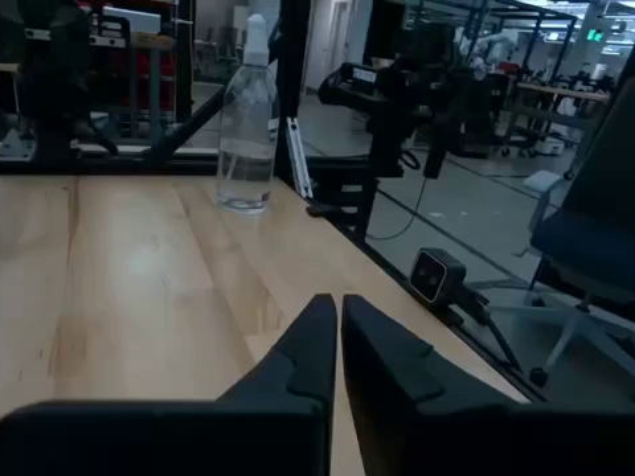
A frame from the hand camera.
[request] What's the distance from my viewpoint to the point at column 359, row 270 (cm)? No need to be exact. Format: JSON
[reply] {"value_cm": 50}
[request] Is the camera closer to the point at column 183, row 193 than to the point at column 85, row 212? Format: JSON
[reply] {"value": false}
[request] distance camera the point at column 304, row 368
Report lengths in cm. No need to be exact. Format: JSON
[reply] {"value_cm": 7}
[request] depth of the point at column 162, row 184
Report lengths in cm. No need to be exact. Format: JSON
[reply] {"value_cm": 66}
